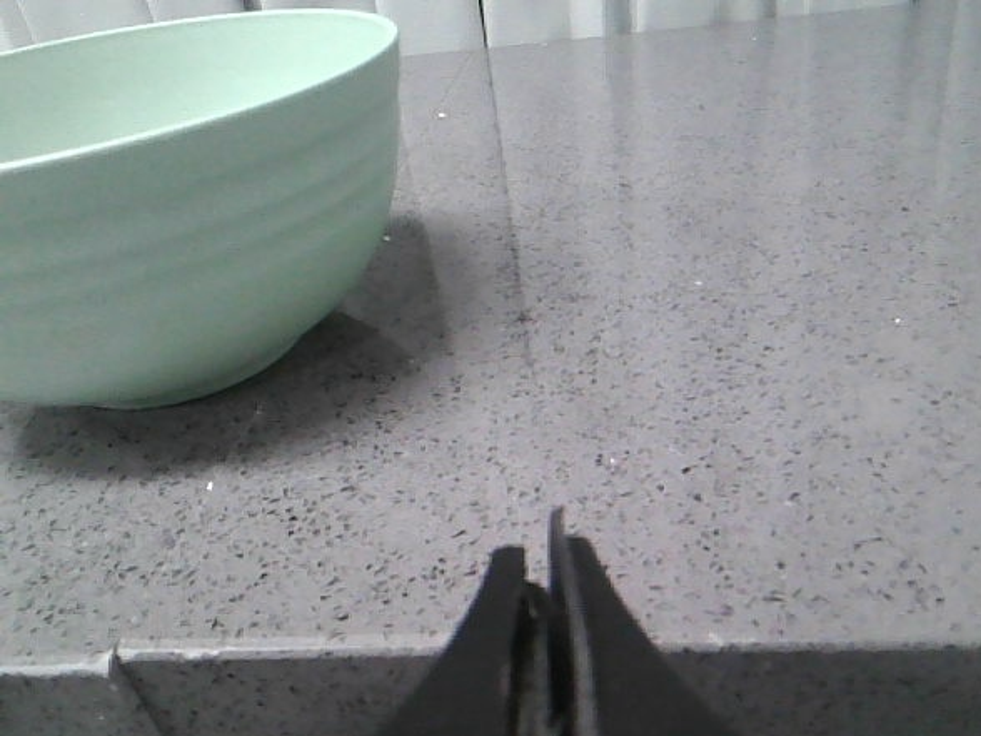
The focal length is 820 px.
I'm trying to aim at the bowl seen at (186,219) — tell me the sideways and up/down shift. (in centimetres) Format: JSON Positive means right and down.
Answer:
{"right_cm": -8.7, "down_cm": -3.7}
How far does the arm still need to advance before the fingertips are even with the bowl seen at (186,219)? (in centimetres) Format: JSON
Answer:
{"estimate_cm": 10.4}
